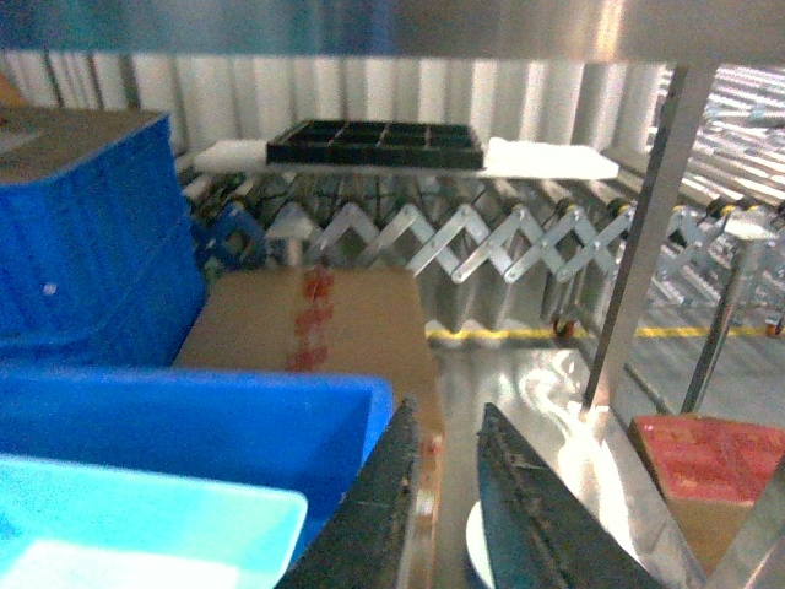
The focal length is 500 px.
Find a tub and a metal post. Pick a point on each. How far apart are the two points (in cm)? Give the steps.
Tub: at (136, 529), depth ≈ 42.9 cm
Metal post: at (638, 234), depth ≈ 74.4 cm
Gap in the image plane ≈ 66.1 cm
Depth gap = 74.4 - 42.9 = 31.5 cm
Distance = √(gap in the image plane² + depth gap²) = √(66.1² + 31.5²) = 73.2 cm
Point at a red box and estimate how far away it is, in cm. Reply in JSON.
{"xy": [712, 455], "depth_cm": 88.3}
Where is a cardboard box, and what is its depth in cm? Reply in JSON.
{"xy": [320, 324], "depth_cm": 82.3}
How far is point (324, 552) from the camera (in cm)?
6.3
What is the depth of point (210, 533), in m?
0.416
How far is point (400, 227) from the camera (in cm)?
99.9
